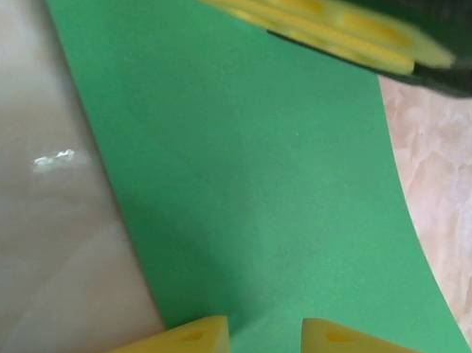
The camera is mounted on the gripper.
In its own frame, the gripper should go toward the thin bright green paper sheet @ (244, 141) by 6 millimeters to the left and 44 millimeters up.
The thin bright green paper sheet has a depth from the camera of 94 millimeters.
